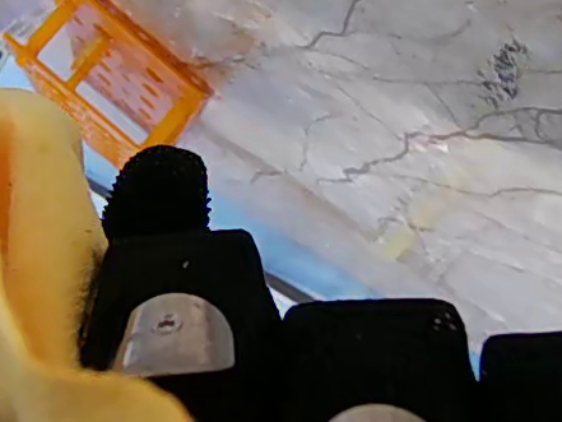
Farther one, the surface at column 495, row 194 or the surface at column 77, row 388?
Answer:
surface at column 495, row 194
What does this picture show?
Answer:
A close-up, tilted view shows black gripper parts and a blurry yellow shape in front of a pale, dark-veined surface with an orange slotted object at the upper left.
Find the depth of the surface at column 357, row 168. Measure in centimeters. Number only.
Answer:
33.2
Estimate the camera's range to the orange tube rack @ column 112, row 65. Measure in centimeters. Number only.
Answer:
42.5
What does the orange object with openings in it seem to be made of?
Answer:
It seems to be made of plastic.
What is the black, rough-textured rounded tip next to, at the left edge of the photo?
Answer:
A blurry yellow shape
